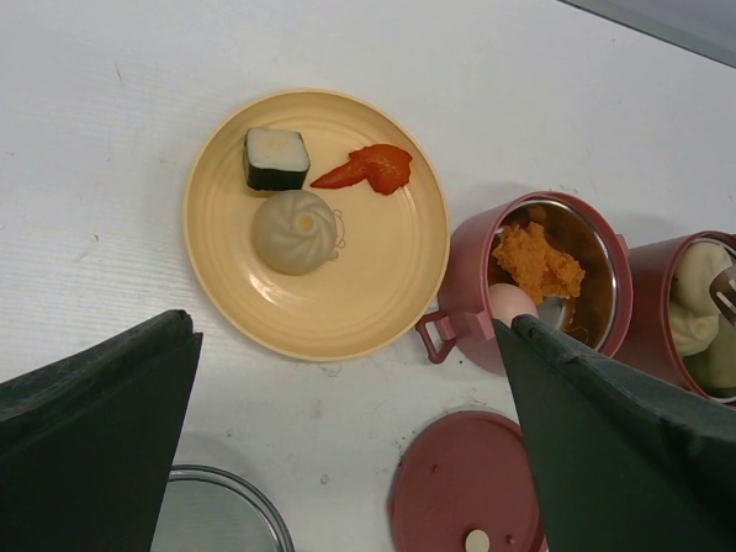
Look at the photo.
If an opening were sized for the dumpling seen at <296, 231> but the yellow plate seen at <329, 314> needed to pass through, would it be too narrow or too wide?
Too narrow.
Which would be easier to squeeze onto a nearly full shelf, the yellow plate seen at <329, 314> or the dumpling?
The dumpling.
